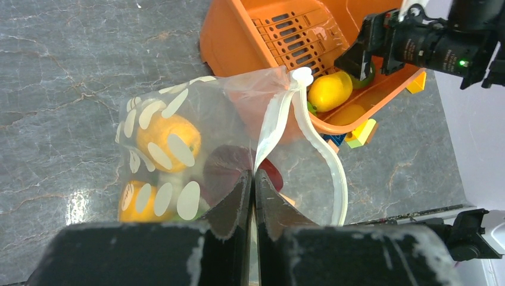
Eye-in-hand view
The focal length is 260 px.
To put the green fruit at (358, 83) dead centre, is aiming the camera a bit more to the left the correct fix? No.
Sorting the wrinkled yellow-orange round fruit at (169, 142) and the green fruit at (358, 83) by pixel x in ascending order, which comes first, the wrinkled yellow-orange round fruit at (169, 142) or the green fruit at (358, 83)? The wrinkled yellow-orange round fruit.
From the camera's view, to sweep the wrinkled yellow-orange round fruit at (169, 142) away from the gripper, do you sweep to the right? No.
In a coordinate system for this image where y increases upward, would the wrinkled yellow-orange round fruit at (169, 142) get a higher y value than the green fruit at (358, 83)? No.
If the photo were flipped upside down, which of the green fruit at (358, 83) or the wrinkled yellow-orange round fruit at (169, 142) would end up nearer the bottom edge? The green fruit.
